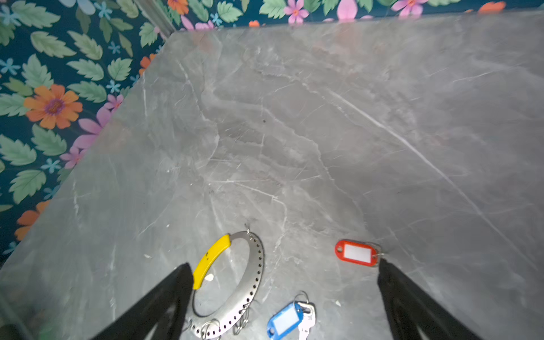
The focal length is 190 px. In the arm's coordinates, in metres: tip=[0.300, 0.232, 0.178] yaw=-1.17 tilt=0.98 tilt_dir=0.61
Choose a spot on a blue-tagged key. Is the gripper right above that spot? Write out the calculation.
Blue-tagged key: pixel (286, 320)
Going straight down, the gripper lands at: (323, 271)
Error right in the picture ≈ -0.049 m
Error up in the picture ≈ -0.048 m
Picture right, in the arm's axes = (cos(yaw), sin(yaw)) = (cos(-1.17), sin(-1.17)) = (0.390, -0.921)
Picture up, in the arm's axes = (-sin(yaw), cos(yaw)) = (0.921, 0.390)
Move = error right · picture right + error up · picture up = -0.049 · (0.390, -0.921) + (-0.048) · (0.921, 0.390) = (-0.063, 0.026) m
Goal = tip + move = (0.300, 0.232) + (-0.063, 0.026) = (0.237, 0.258) m
Distance to move = √((-0.063)² + 0.026²) = 0.068 m
Lined up (within 0.02 m)? 0.068 ≥ 0.02, so no
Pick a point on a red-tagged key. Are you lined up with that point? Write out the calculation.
Red-tagged key: pixel (356, 253)
Going straight down, the gripper lands at: (323, 271)
Error right in the picture ≈ 0.040 m
Error up in the picture ≈ 0.019 m
Picture right, in the arm's axes = (cos(yaw), sin(yaw)) = (cos(-1.17), sin(-1.17)) = (0.390, -0.921)
Picture up, in the arm's axes = (-sin(yaw), cos(yaw)) = (0.921, 0.390)
Move = error right · picture right + error up · picture up = 0.040 · (0.390, -0.921) + 0.019 · (0.921, 0.390) = (0.033, -0.029) m
Goal = tip + move = (0.300, 0.232) + (0.033, -0.029) = (0.333, 0.203) m
Distance to move = √(0.033² + (-0.029)²) = 0.044 m
Lined up (within 0.02 m)? 0.044 ≥ 0.02, so no
